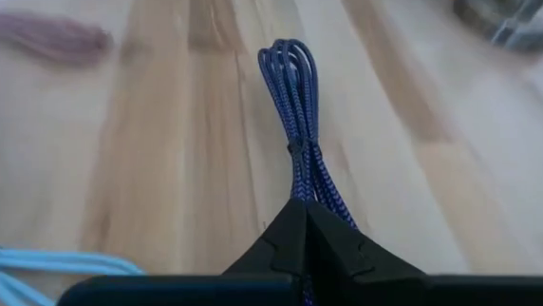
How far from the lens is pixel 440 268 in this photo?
0.141m

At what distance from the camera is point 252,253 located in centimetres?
6.7

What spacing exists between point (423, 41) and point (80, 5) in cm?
27.1

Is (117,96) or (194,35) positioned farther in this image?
(194,35)

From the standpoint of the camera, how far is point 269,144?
173 mm

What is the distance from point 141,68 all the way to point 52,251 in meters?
0.118

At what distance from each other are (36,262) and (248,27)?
0.198 meters

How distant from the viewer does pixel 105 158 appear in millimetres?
157

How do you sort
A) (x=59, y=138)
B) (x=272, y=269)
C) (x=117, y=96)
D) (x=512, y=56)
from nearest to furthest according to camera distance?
(x=272, y=269)
(x=59, y=138)
(x=117, y=96)
(x=512, y=56)

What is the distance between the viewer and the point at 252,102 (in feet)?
0.630

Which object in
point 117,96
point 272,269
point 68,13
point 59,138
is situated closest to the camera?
point 272,269

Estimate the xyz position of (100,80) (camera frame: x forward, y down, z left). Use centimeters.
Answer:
(18.9, -4.4, 10.4)

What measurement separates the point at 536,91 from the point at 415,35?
0.100 m

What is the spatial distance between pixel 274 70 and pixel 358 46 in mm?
110

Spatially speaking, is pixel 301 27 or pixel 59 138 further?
pixel 301 27

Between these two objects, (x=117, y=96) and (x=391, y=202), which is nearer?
(x=391, y=202)

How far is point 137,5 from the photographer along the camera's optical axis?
0.789 feet

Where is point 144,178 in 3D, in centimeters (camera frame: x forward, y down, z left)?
(15.3, 1.2, 6.3)

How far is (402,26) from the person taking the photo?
26.6 cm

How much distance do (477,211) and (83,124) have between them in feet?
0.712

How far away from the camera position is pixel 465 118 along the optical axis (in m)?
0.205

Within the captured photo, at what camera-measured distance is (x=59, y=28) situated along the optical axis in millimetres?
195

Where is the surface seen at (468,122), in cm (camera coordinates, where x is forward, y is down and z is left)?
(20.3, -2.0, -13.1)
